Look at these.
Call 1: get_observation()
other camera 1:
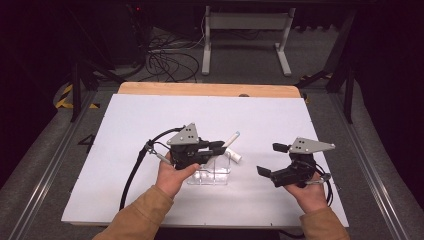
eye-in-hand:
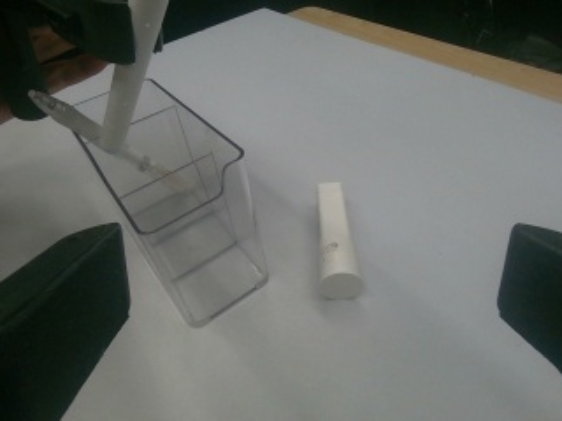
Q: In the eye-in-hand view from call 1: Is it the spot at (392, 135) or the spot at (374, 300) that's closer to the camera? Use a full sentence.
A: Comparing the spot at (392, 135) and the spot at (374, 300), the smaller distance from the camera belongs to the spot at (374, 300).
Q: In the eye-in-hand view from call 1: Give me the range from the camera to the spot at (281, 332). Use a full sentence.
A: The spot at (281, 332) sits 22.4 cm from the camera.
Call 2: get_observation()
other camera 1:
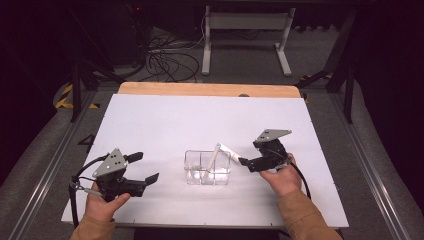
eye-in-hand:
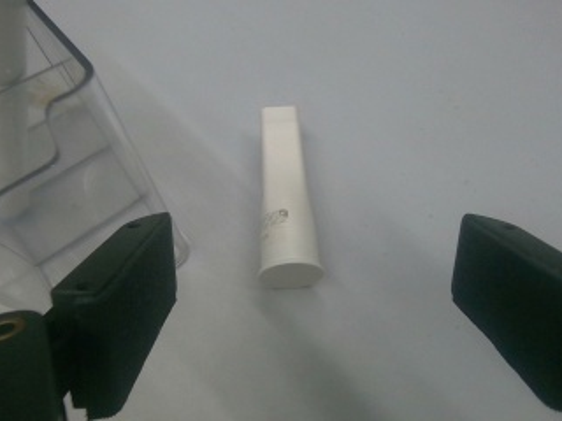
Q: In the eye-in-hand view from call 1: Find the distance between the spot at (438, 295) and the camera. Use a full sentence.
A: In camera coordinates, the spot at (438, 295) has a depth of 23.2 cm.
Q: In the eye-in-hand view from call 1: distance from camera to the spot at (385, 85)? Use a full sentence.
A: Relative to the camera, the spot at (385, 85) sits at a depth of 42.6 cm.
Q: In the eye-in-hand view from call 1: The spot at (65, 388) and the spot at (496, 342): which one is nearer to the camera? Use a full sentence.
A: The spot at (65, 388) and the spot at (496, 342) differ in depth, and the closer of them is the spot at (65, 388).
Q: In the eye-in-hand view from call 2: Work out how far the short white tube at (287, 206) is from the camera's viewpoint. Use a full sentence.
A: Looking through the camera, the short white tube at (287, 206) is about 15.8 cm away.
